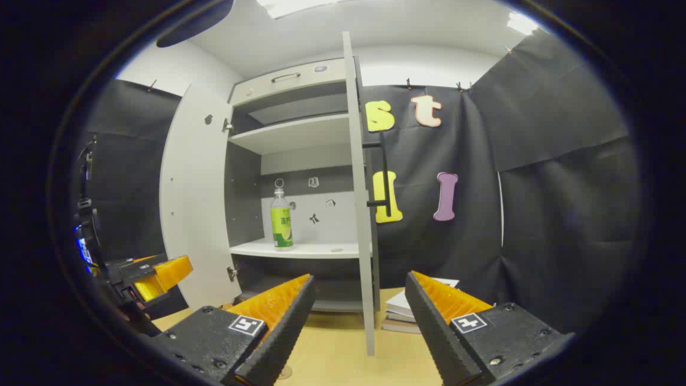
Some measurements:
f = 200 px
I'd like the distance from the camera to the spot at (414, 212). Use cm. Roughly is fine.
93cm
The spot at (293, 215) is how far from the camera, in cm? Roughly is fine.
79cm
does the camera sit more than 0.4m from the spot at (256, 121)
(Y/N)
Y
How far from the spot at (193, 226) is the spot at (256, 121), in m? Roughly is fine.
0.59m
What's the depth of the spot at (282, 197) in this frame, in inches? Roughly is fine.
22in
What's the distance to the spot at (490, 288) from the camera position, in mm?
765mm
